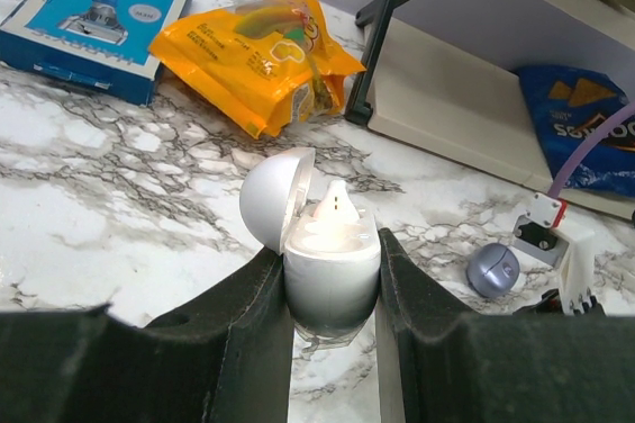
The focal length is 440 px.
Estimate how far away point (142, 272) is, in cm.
30.5
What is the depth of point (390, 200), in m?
0.459
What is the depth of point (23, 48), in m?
0.343
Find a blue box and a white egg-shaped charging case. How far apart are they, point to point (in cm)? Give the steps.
Blue box: at (84, 28), depth ≈ 37.5 cm
White egg-shaped charging case: at (326, 240), depth ≈ 12.0 cm
Gap across the image ≈ 27.0 cm
Depth gap = 37.5 − 12.0 = 25.5 cm
Total distance = √(gap across the image² + depth gap²) = √(27.0² + 25.5²) = 37.1 cm
